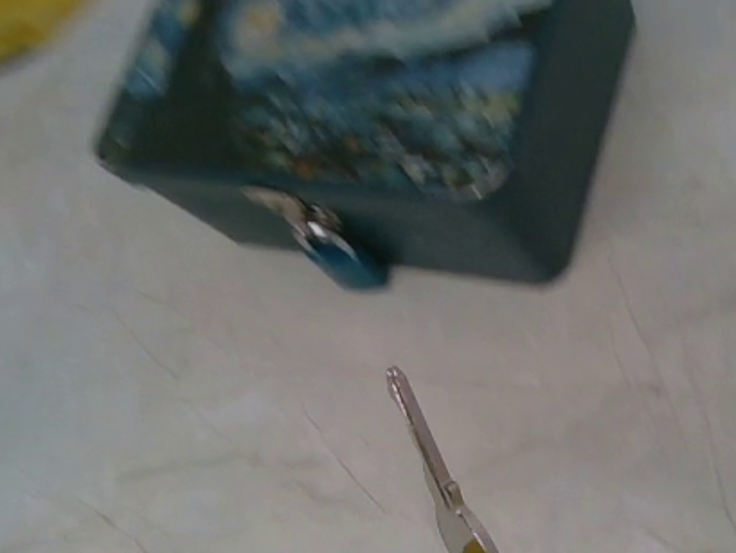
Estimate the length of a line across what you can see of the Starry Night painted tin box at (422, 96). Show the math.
Real span ≈ 18.7 cm
Opposite edges: (117, 96), (612, 96)
Span in the image = 612 − 117 = 495 px
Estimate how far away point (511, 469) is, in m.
0.24
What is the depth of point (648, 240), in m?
0.25
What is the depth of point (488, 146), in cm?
19.6
